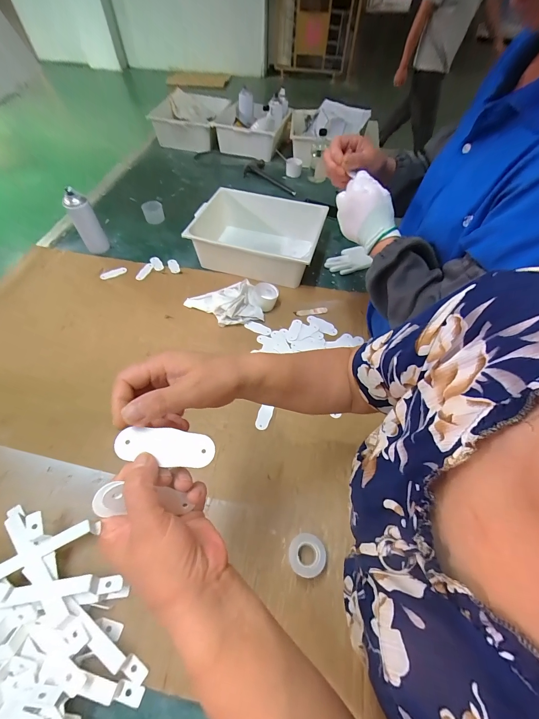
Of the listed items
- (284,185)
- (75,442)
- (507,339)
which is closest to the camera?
(507,339)

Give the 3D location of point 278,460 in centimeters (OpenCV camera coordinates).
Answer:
(1.9, 20.1, 58.4)

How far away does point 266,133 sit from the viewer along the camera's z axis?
125.5 cm

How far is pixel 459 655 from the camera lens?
0.159 metres

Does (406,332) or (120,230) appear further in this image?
(120,230)

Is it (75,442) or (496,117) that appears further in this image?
(75,442)

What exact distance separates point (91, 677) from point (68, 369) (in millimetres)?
556

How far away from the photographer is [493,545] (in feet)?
0.515

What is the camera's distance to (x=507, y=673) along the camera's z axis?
5.41 inches

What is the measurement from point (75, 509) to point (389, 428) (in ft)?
1.835

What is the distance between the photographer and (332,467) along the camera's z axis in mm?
584

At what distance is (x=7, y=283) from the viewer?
82.3cm

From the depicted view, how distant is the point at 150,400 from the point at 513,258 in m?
0.401

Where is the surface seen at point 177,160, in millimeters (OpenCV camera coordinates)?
(-415, -893, 1316)

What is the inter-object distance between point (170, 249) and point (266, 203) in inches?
13.81

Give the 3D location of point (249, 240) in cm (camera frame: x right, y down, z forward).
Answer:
(-6.9, -40.6, 99.6)

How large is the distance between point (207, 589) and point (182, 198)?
4.032 feet

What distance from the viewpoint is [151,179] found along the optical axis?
1.212m

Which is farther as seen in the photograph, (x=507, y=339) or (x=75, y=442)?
(x=75, y=442)

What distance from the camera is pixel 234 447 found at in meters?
0.584

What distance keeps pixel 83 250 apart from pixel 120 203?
26.2 centimetres

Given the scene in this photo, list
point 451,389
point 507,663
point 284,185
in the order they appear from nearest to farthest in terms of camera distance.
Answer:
point 507,663, point 451,389, point 284,185

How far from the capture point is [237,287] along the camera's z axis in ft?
2.692
